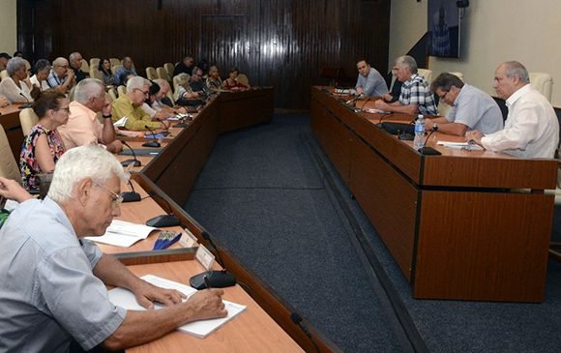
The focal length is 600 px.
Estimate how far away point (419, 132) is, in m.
3.73
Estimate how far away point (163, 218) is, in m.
2.40
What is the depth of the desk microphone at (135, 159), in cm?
366.3
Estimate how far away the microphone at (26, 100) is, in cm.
658.4
